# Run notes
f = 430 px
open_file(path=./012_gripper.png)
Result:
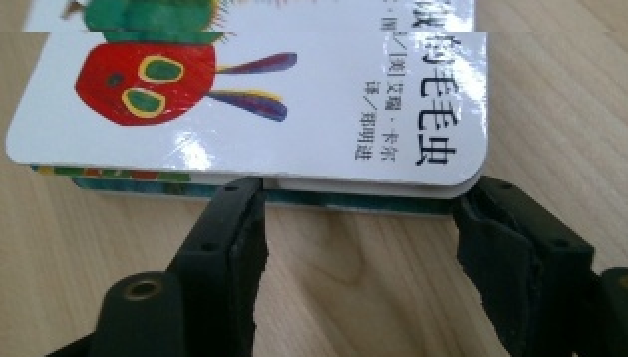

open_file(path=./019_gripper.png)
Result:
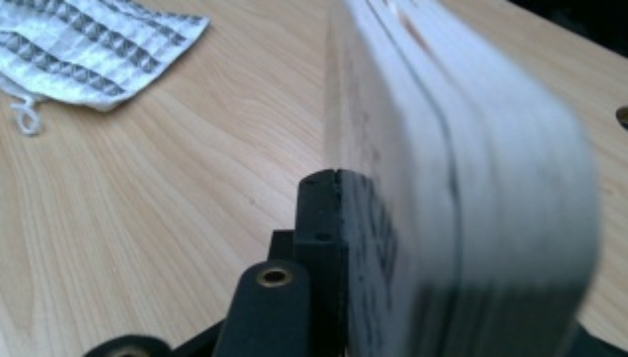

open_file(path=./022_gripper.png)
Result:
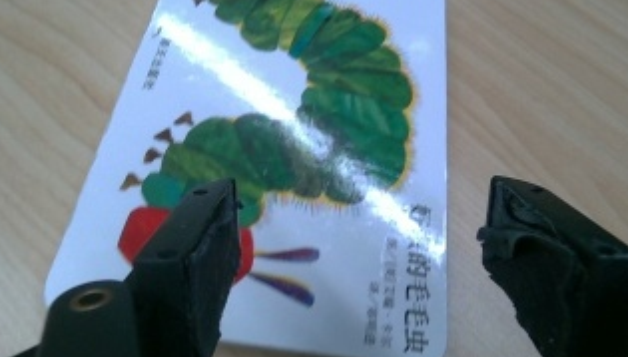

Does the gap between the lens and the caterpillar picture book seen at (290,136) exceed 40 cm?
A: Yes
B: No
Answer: B
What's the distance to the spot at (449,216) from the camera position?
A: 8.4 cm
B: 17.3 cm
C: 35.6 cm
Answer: B
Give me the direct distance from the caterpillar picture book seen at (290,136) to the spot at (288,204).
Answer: 2.9 cm
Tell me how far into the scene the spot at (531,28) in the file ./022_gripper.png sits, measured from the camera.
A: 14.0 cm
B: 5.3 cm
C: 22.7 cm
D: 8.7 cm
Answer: C
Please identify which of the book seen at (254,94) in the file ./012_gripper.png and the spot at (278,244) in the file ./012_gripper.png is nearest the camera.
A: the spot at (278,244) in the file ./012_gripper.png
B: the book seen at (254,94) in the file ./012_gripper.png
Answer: B
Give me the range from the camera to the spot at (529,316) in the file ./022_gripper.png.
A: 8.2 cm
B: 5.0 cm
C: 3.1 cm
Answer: A
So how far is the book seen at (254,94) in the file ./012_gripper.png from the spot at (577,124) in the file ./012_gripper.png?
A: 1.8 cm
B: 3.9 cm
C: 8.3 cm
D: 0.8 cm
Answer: C
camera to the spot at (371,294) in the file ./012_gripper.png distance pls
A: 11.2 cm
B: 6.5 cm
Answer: A
